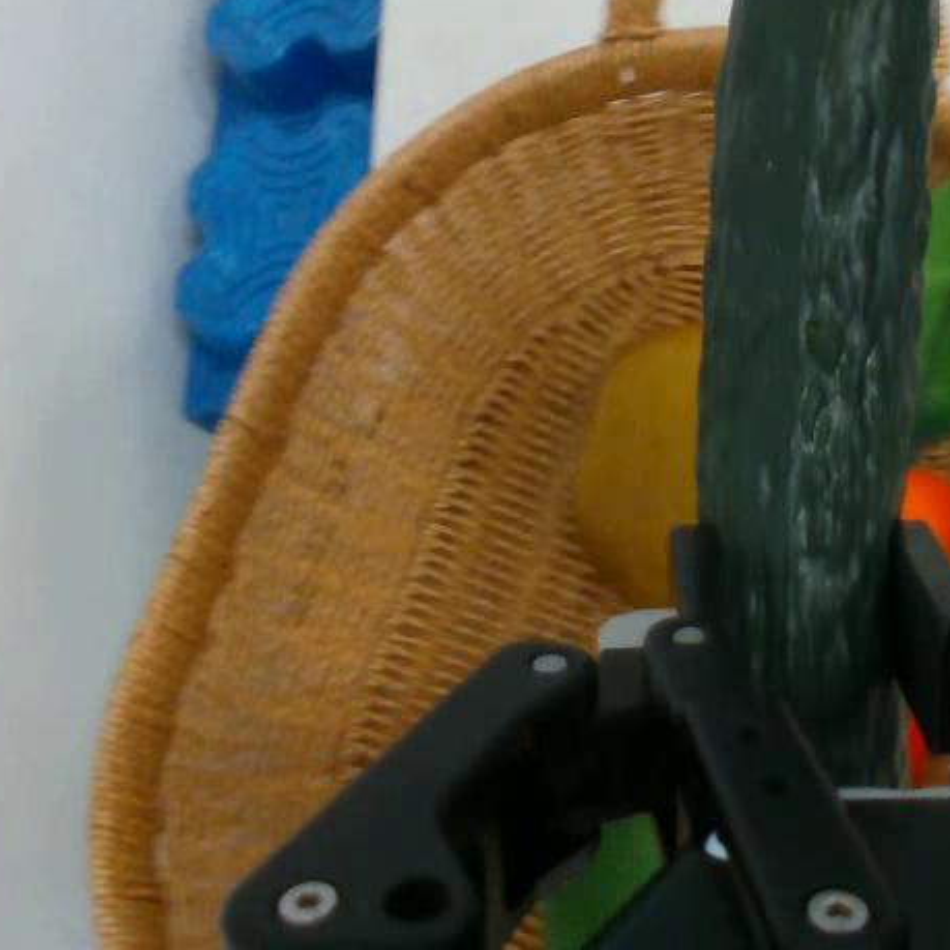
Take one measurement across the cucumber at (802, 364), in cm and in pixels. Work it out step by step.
True size ≈ 3.1 cm
Edges: (702, 359), (917, 371)
Apparent size = √((917 - 702)² + (371 - 359)²) = 215 px
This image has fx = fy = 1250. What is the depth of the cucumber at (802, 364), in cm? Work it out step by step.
Distance from the camera = focal length × true size / apparent size = 1250 × 3.1 / 215 = 18.0 cm
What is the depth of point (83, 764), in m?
0.575
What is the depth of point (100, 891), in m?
0.381
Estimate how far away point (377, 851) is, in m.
0.109
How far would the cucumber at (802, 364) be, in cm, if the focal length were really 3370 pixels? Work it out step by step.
Distance from the camera = focal length × true size / apparent size = 3370 × 3.1 / 215 = 48.6 cm
